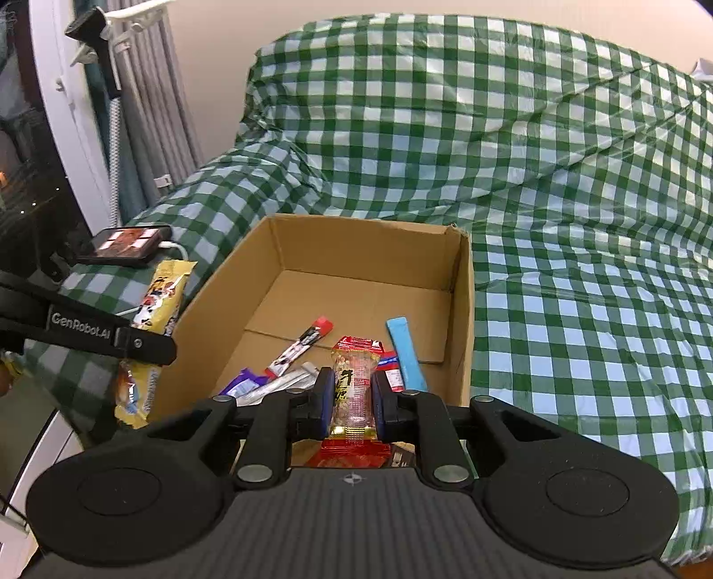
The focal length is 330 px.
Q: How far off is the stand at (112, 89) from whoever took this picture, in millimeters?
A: 495 mm.
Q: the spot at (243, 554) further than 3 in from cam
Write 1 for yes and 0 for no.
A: 0
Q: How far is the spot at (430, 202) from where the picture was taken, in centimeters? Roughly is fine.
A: 59 cm.
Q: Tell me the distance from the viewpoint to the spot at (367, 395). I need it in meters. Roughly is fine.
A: 0.13 m.
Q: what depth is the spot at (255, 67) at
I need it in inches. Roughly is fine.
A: 24 in.
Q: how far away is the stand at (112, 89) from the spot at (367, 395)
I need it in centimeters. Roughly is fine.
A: 84 cm.
